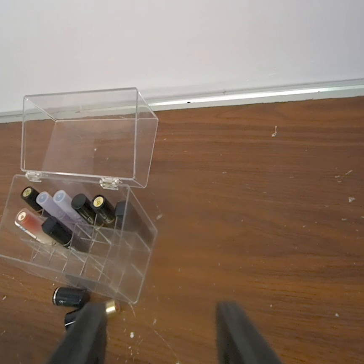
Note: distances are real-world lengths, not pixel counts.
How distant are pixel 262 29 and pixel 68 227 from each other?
1.187 feet

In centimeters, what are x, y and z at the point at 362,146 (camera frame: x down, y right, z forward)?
(-4.6, 22.8, 39.2)

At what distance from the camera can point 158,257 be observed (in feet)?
1.200

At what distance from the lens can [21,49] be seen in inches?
18.77

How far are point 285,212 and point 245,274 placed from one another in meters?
0.087

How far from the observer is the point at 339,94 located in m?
0.436

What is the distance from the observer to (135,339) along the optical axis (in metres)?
0.321

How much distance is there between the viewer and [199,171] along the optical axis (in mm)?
424

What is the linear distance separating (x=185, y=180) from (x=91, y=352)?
0.346 m

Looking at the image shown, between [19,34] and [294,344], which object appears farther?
[19,34]

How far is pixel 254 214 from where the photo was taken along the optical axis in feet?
1.216

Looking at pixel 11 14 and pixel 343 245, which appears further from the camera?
pixel 11 14

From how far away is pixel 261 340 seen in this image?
0.264 feet

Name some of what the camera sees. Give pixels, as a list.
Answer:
- clear organizer [124, 287]

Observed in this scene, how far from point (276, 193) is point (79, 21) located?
380mm

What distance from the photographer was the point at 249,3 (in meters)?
0.364

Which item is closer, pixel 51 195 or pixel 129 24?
pixel 51 195

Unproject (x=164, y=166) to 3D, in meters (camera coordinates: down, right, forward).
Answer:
(-0.024, -0.028, 0.443)
